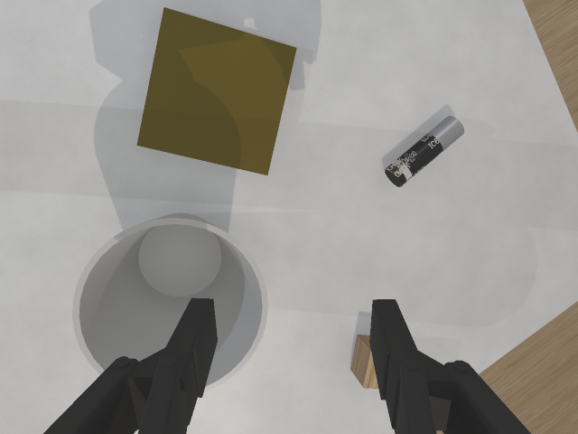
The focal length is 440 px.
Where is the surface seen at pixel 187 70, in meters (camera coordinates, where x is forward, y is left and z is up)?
(0.296, 0.068, 0.098)

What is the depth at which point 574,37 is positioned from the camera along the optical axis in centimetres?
129.4

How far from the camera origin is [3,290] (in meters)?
0.300

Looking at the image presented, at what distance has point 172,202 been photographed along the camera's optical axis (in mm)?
314

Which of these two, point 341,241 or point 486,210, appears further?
point 486,210

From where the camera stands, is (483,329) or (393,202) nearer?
(393,202)

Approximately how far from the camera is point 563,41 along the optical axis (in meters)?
1.288

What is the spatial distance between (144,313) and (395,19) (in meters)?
0.273

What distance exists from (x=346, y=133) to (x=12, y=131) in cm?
22.8

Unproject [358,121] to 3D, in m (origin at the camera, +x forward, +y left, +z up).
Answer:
(0.334, -0.052, 0.072)

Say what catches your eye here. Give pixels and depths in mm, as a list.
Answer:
- tile [215,93]: 302 mm
- cup [159,288]: 318 mm
- battery [424,151]: 330 mm

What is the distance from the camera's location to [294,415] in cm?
36.0

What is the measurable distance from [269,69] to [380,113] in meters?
0.092

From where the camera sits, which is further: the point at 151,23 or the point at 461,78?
the point at 461,78

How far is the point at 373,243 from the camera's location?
0.352 m

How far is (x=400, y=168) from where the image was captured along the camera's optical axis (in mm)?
329

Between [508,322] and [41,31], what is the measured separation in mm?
424

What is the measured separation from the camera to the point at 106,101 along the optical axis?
0.969 feet
